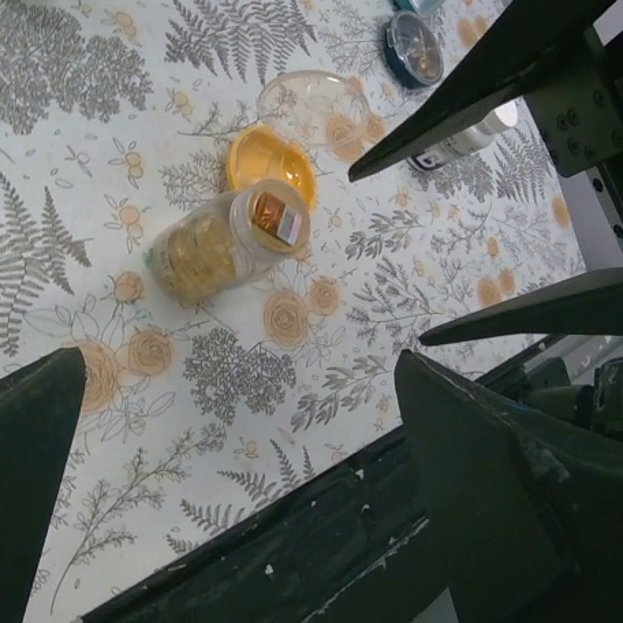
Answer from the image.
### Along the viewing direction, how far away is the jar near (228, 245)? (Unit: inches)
10.1 inches.

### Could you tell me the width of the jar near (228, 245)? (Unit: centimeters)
Around 4.5 centimeters across.

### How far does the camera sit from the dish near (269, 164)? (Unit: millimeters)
I'd say 378 millimeters.

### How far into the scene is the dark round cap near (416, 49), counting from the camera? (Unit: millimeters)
Approximately 504 millimeters.

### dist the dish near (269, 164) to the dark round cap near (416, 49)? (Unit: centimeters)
Somewhere around 23.8 centimeters.

